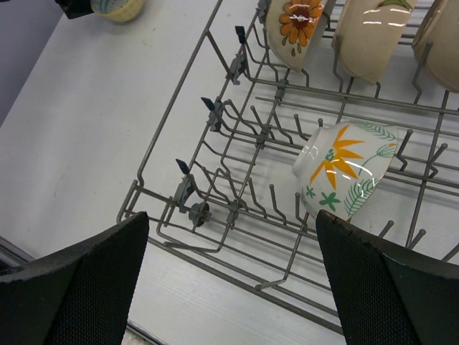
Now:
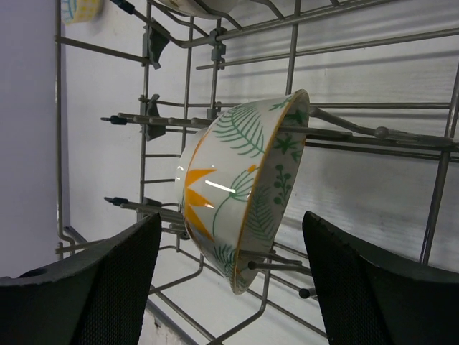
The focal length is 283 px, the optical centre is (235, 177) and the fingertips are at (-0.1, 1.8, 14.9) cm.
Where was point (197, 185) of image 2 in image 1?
[349, 147]
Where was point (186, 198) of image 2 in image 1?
[336, 153]
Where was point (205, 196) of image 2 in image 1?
[356, 153]
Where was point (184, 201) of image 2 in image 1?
[332, 156]
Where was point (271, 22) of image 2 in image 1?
[330, 92]
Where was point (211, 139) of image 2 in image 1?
[355, 129]
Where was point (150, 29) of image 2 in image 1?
[243, 58]
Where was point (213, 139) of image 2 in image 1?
[357, 129]
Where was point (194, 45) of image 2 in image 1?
[260, 82]
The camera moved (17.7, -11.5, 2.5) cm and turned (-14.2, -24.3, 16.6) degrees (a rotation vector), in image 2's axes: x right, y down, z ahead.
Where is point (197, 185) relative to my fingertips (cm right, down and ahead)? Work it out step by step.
In image 1: (349, 147)
Lens distortion: small
With the camera's turn undone = (349, 147) rotated by (14.2, 24.3, -16.6) degrees = (516, -22)
Shift in x = 516 - 197 = 319 px
Pixels from centre = 516 - 235 = 281 px
Depth = (focal length * move right - pixels from centre * move ahead) / shift = (283 * 17.7 - 281 * 2.5) / 319 = (5009.1 - 702.5) / 319 = 4306.6 / 319 = 13.5 cm
Right of the camera = (x - centre x) * depth / focal length = (197 - 235) * 13.5 / 283 = -1.8 cm
Down from the camera = (y - centre y) * depth / focal length = (185 - 177) * 13.5 / 283 = 0.4 cm
From the fingertips = (right, down, depth) - fingertips = (-1.8, 0.4, 13.5) - (-0.1, 1.8, 14.9) = (-1.7, -1.4, -1.4) cm
Between the fingers? no
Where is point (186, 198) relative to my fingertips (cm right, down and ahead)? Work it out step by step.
In image 1: (336, 153)
Lens distortion: small
With the camera's turn undone = (336, 153) rotated by (14.2, 24.3, -16.6) degrees = (493, -3)
Shift in x = 493 - 186 = 307 px
Pixels from centre = 493 - 235 = 258 px
Depth = (focal length * move right - pixels from centre * move ahead) / shift = (283 * 17.7 - 258 * 2.5) / 307 = (5009.1 - 645) / 307 = 4364.1 / 307 = 14.2 cm
Right of the camera = (x - centre x) * depth / focal length = (186 - 235) * 14.2 / 283 = -2.5 cm
Down from the camera = (y - centre y) * depth / focal length = (198 - 177) * 14.2 / 283 = 1.1 cm
From the fingertips = (right, down, depth) - fingertips = (-2.5, 1.1, 14.2) - (-0.1, 1.8, 14.9) = (-2.4, -0.7, -0.7) cm
Between the fingers? maybe
